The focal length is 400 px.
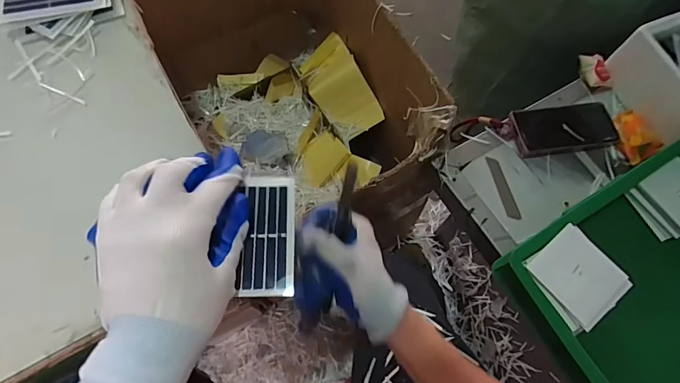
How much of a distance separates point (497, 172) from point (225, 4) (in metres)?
0.63

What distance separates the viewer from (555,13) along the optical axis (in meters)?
0.78

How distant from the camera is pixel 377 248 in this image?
361 millimetres

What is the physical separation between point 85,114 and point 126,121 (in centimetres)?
3.6

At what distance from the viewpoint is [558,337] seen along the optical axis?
456 millimetres

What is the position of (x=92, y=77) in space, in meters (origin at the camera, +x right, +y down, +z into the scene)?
(-0.216, -0.099, 0.346)

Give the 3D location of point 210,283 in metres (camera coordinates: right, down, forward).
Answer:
(-0.081, 0.057, 0.247)

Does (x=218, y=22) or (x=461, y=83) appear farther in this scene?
(x=461, y=83)

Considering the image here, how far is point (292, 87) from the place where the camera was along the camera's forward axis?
37.23 inches

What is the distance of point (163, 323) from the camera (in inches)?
8.98

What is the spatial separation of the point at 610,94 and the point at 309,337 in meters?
0.75

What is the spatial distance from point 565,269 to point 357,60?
58.8 cm

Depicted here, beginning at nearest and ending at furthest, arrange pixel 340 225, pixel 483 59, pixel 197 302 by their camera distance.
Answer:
1. pixel 197 302
2. pixel 340 225
3. pixel 483 59

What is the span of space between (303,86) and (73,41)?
22.31 inches

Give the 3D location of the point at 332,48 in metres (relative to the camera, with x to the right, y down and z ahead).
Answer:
(-0.016, -0.327, 0.906)

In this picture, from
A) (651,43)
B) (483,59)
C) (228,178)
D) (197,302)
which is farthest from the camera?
(483,59)

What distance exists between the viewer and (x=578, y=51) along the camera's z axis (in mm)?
740

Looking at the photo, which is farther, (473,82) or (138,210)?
(473,82)

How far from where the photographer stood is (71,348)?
10.70 inches

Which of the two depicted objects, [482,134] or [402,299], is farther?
[482,134]

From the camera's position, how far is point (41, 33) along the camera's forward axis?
0.35m

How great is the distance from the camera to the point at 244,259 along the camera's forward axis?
289 mm

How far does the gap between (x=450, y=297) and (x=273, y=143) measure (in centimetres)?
60.5
